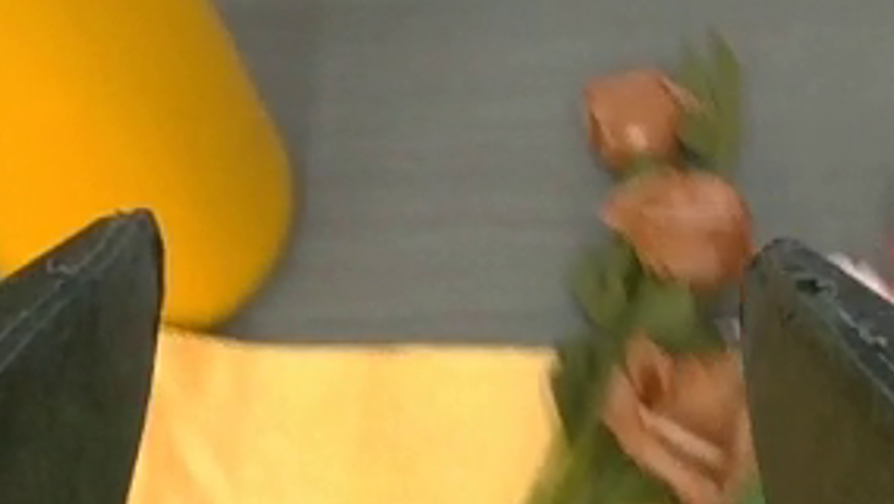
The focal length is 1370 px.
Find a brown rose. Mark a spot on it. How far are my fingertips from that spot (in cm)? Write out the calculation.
Where the fingertips would meet: at (442, 259), depth ~ 14.9 cm
Brown rose: at (681, 212), depth ~ 47.8 cm
Forward = object depth - fingertip depth = 47.8 - 14.9 = 32.9 cm
Right of the fingertips ~ 7.7 cm
Down from the fingertips ~ 2.1 cm
Total distance = sqrt(forward**2 + right**2 + down**2) = sqrt(32.9**2 + 7.7**2 + 2.1**2) = 33.9 cm
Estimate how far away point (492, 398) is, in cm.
50.2
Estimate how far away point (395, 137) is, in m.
0.576
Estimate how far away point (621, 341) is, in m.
0.474
